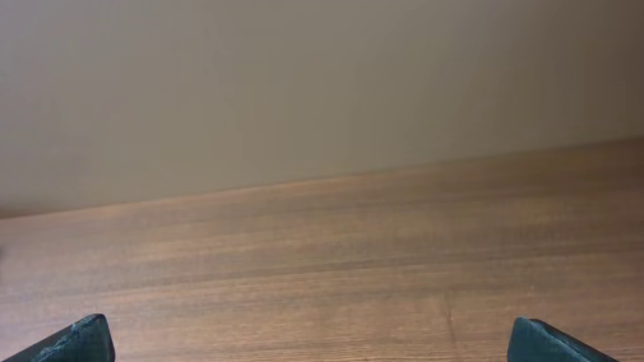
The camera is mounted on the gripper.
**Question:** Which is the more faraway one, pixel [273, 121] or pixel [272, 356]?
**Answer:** pixel [273, 121]

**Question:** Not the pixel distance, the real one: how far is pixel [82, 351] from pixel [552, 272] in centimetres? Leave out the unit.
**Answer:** 39.0

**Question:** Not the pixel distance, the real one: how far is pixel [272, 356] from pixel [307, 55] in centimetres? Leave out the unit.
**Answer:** 37.5

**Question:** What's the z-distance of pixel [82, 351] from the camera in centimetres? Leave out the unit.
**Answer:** 8.1

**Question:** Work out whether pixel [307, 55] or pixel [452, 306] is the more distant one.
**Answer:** pixel [307, 55]

